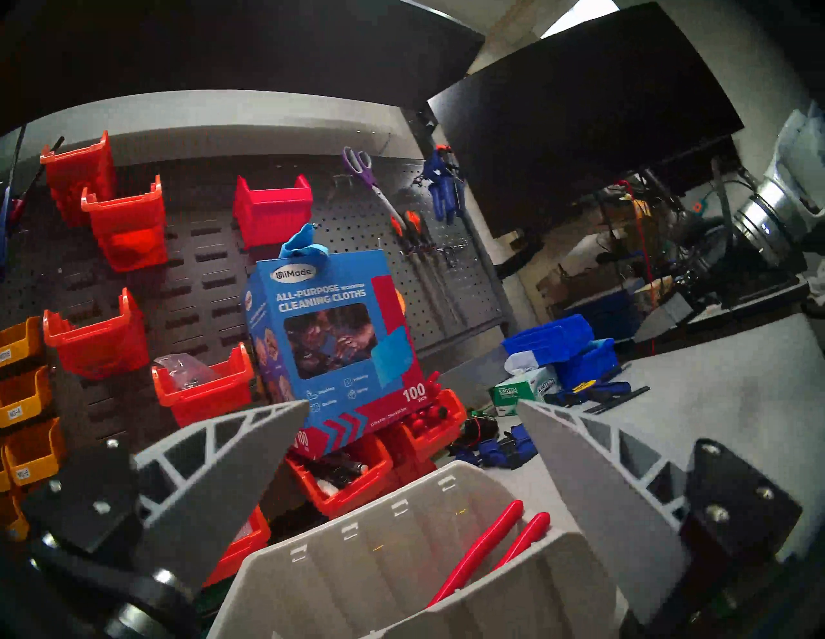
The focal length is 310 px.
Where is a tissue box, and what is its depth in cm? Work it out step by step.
Pixel: (325, 318)
Edge pixels: (304, 256), (361, 435)
Span in pixels = sqrt((361 - 304)^2 + (435 - 256)^2) = 188 px
Actual span ≈ 23.2 cm
Distance from the camera = focal length * actual span / span in pixels = 310 * 23.2 / 188 = 38.3 cm
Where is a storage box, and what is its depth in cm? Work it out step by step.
Pixel: (531, 385)
Edge pixels: (494, 405), (556, 375)
Span in pixels = sqrt((556 - 494)^2 + (405 - 375)^2) = 69 px
Actual span ≈ 15.8 cm
Distance from the camera = focal length * actual span / span in pixels = 310 * 15.8 / 69 = 71.0 cm
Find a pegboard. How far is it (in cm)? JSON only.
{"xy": [187, 298], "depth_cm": 47.2}
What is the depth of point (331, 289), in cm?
39.6
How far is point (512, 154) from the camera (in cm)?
62.4
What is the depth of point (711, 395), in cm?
38.3
